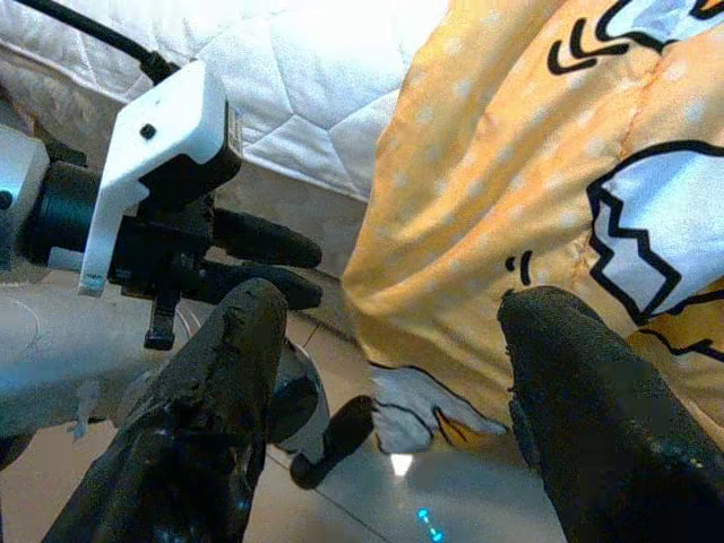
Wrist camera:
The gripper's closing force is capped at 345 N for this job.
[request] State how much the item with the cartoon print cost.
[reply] The photo can't show what it cost, so I can't tell.
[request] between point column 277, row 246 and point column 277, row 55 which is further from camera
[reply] point column 277, row 55
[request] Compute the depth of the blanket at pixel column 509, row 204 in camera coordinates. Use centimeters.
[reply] 28.3 cm
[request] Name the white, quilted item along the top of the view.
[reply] A quilted mattress or bed pad
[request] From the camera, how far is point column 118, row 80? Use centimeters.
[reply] 52.3 cm
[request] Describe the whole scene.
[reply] A yellow-orange cloth with pale dots and bold cartoon shapes hangs over the edge of a white quilted surface. Two dark gripper fingers reach in from the bottom, and another robot arm with a black gripper and a white-cased device is on the left. A shiny tiled floor is visible below.
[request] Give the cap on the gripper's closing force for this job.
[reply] 345 N
